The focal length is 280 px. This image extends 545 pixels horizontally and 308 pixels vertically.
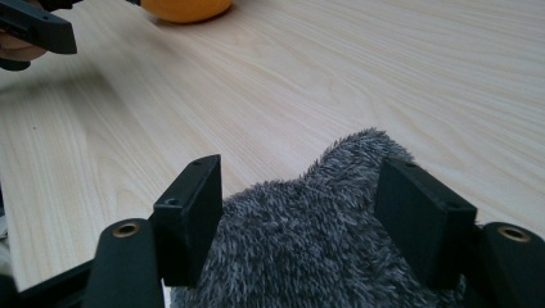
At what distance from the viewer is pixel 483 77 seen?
215 mm

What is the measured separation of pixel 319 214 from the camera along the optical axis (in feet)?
0.42

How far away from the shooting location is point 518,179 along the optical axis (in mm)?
157

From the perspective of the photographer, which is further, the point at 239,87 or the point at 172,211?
the point at 239,87

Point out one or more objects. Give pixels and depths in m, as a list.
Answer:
- cloth [302, 257]: 0.120 m

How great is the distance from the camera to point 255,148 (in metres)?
0.20

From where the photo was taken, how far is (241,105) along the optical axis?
9.07 inches

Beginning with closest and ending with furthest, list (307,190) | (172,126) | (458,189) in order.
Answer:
1. (307,190)
2. (458,189)
3. (172,126)

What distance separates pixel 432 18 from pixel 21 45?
0.39 m

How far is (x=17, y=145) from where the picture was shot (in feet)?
0.77

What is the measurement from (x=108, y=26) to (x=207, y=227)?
16.19 inches

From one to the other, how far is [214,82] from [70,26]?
112mm

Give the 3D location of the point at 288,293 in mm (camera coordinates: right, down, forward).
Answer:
(7, 57, 114)

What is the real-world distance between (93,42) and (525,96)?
1.462 feet

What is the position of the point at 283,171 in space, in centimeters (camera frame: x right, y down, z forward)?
(0.7, 1.1, 18.2)

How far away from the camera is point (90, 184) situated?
19.5cm

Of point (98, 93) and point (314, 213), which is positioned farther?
point (98, 93)

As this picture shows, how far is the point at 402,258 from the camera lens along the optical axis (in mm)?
105
